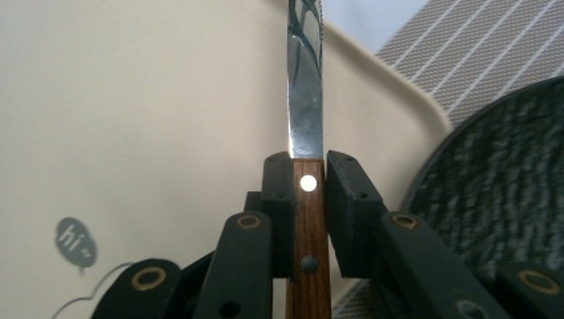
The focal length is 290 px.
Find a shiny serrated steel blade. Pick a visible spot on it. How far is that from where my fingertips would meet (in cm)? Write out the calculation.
Where the fingertips would meet: pixel (304, 176), depth: about 11.2 cm
Shiny serrated steel blade: pixel (310, 69), depth: about 10.4 cm
Forward = object depth - fingertip depth = 10.4 - 11.2 = -0.8 cm
Right of the fingertips: about 0.2 cm
Down from the fingertips: about -3.9 cm
Total distance = sqrt(forward^2 + right^2 + down^2) = sqrt((-0.8)^2 + 0.2^2 + (-3.9)^2) = 4.0 cm
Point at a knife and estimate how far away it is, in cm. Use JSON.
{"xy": [307, 291], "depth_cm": 8.1}
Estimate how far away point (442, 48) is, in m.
0.161
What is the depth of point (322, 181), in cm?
9.5
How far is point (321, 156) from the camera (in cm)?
9.8
